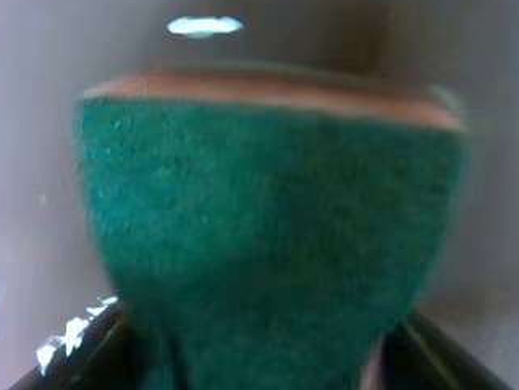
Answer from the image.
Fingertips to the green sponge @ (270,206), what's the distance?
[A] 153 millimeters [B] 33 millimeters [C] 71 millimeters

B

